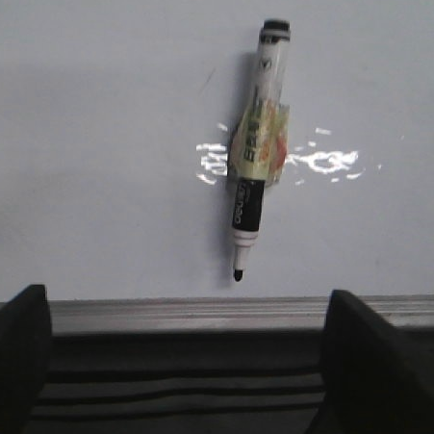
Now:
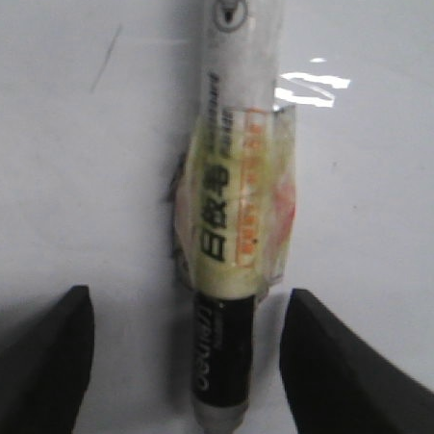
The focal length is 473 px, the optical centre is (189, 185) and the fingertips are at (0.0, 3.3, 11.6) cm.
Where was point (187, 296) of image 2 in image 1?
[234, 184]
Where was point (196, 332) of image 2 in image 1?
[237, 196]
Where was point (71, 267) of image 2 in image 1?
[179, 173]
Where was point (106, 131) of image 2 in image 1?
[203, 112]
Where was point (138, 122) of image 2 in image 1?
[217, 109]
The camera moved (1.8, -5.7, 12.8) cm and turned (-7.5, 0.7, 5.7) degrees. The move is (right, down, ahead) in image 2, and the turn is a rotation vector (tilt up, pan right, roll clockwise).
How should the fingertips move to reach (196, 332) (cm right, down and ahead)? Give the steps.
Same point in image 1: (237, 196)
Lens distortion: small
With the camera's turn undone = (237, 196) rotated by (7.5, -0.7, -5.7) degrees = (229, 129)
Disparity in y = 129 - 332 = -203 px
Pixels from centre = 129 - 185 = -56 px
Depth = (focal length * move down - pixels from centre * move ahead) / disparity = (473 * (-5.7) - (-56) * 12.8) / (-203) = (-2696.1 - (-716.8)) / (-203) = -1979.3 / (-203) = 9.8 cm
Right of the camera = (x - centre x) * depth / focal length = (196 - 189) * 9.8 / 473 = 0.1 cm
Down from the camera = (y - centre y) * depth / focal length = (332 - 185) * 9.8 / 473 = 3.0 cm
From the fingertips = (right, down, depth) - fingertips = (0.1, 3.0, 9.8) - (0.0, 3.3, 11.6) = (0.1, -0.3, -1.8) cm
Between the fingers? yes
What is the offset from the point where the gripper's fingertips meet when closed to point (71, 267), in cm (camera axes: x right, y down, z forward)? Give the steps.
Same point in image 1: (179, 173)
Lens distortion: small
With the camera's turn undone = (179, 173) rotated by (7.5, -0.7, -5.7) degrees = (169, 112)
Disparity in y = 112 - 267 = -155 px
Pixels from centre = 112 - 185 = -73 px
Depth = (focal length * move down - pixels from centre * move ahead) / disparity = (473 * (-5.7) - (-73) * 12.8) / (-155) = (-2696.1 - (-934.4)) / (-155) = -1761.7 / (-155) = 11.4 cm
Right of the camera = (x - centre x) * depth / focal length = (71 - 189) * 11.4 / 473 = -2.8 cm
Down from the camera = (y - centre y) * depth / focal length = (267 - 185) * 11.4 / 473 = 2.0 cm
From the fingertips = (right, down, depth) - fingertips = (-2.8, 2.0, 11.4) - (0.0, 3.3, 11.6) = (-2.8, -1.3, -0.2) cm
Between the fingers? maybe
